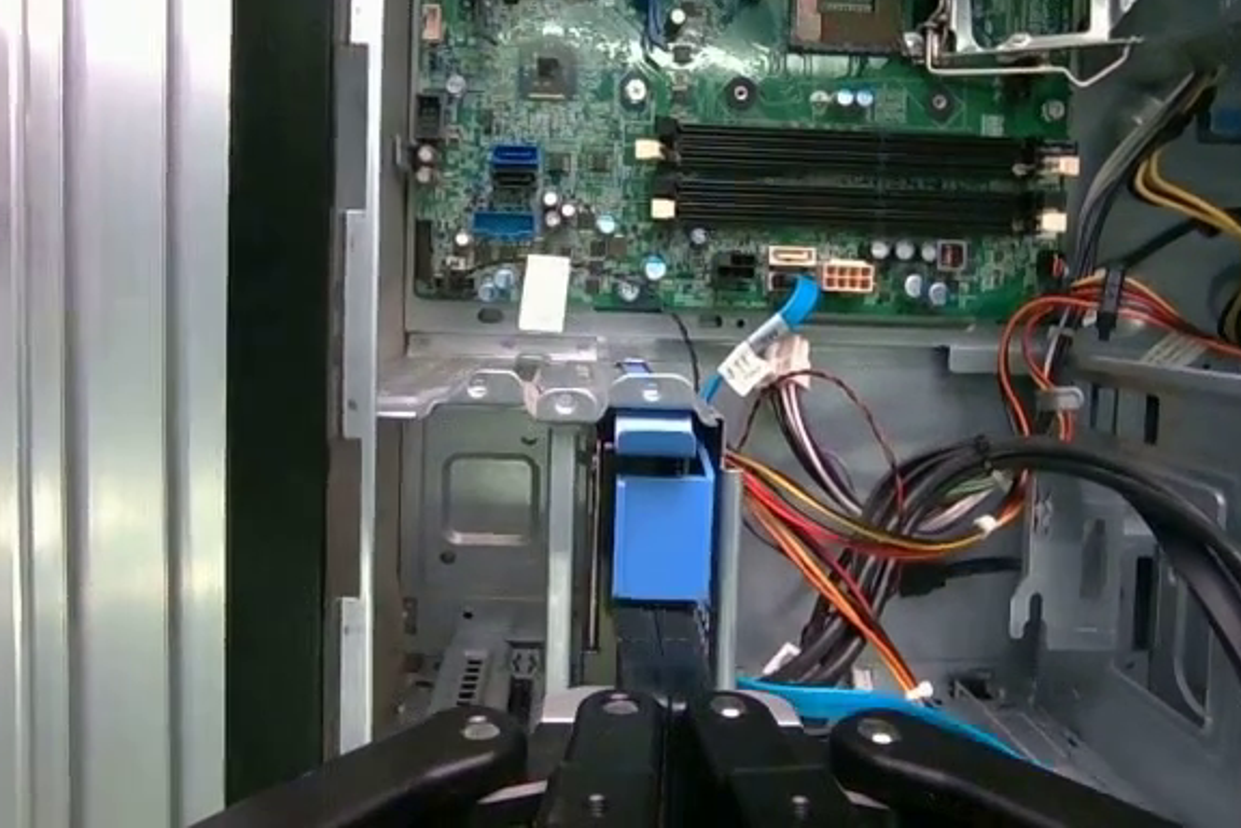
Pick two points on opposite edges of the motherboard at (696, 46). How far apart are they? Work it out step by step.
Physical size ≈ 22.2 cm
Endpoints: (416, 38), (1021, 57)
Size in pixels = √((1021 - 416)² + (57 - 38)²) = 605 px
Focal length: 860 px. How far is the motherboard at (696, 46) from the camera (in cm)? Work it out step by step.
Depth = focal length × physical size / size in pixels = 860 × 22.2 / 605 = 31.6 cm
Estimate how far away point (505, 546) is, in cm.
33.7
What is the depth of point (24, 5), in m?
0.324
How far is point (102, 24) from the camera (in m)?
0.326
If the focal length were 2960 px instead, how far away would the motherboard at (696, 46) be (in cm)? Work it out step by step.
Depth = focal length × physical size / size in pixels = 2960 × 22.2 / 605 = 108.6 cm
